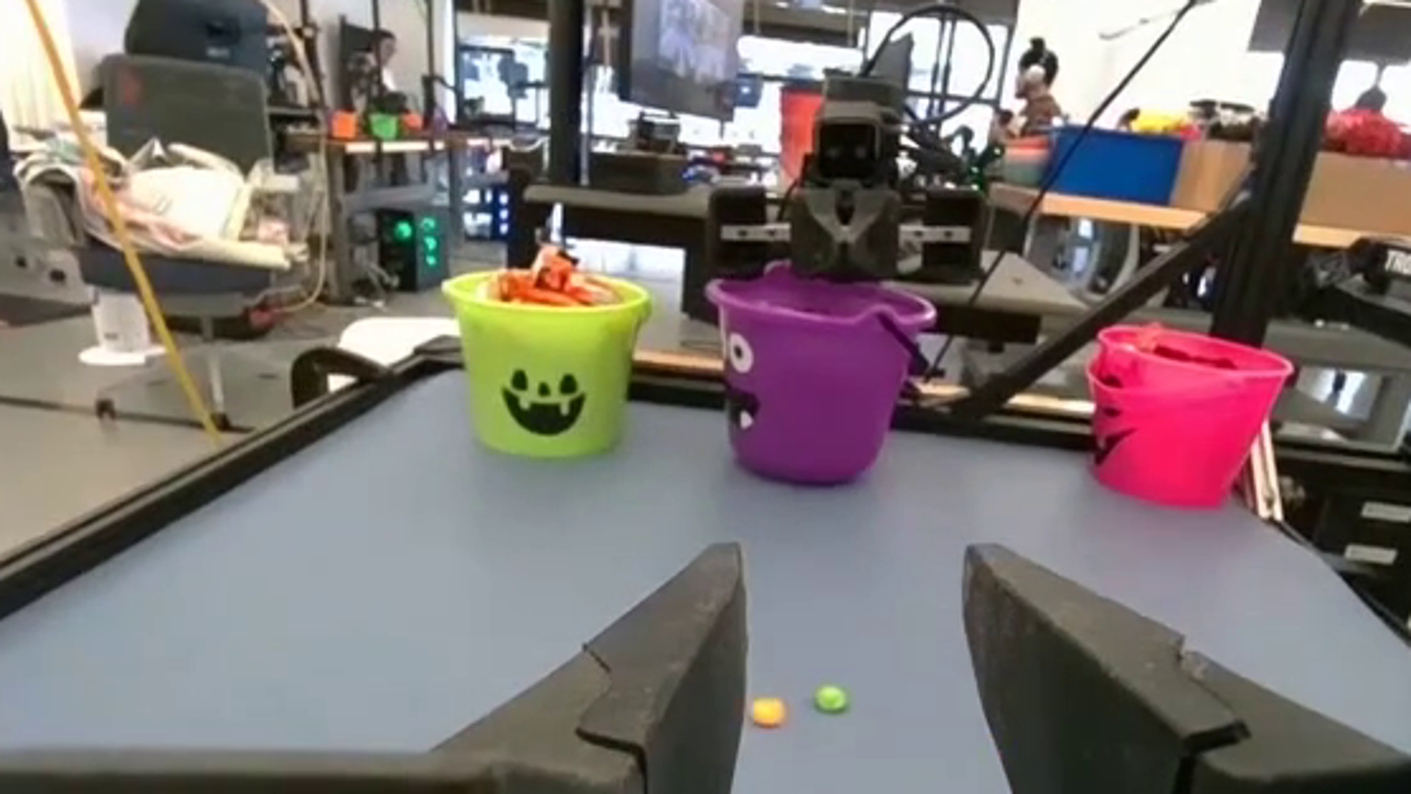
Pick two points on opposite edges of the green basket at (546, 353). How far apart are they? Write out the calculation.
Physical size ≈ 11.6 cm
Edge pixels: (466, 361), (630, 371)
Size in pixels = √((630 - 466)² + (371 - 361)²) = 164 px
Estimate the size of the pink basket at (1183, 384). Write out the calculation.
Physical size ≈ 12.2 cm
Edge pixels: (1093, 397), (1255, 437)
Size in pixels = √((1255 - 1093)² + (437 - 397)²) = 167 px
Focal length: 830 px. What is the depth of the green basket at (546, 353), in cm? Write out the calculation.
Depth = focal length · physical size / size in pixels = 830 · 11.6 / 164 = 58.7 cm
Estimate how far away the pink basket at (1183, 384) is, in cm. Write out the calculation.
Depth = focal length · physical size / size in pixels = 830 · 12.2 / 167 = 60.6 cm
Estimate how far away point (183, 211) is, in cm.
257.4
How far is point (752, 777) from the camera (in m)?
0.326
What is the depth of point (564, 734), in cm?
6.1
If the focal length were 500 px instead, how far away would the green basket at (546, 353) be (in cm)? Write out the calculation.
Depth = focal length · physical size / size in pixels = 500 · 11.6 / 164 = 35.4 cm
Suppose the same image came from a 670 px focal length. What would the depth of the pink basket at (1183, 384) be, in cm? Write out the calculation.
Depth = focal length · physical size / size in pixels = 670 · 12.2 / 167 = 48.9 cm
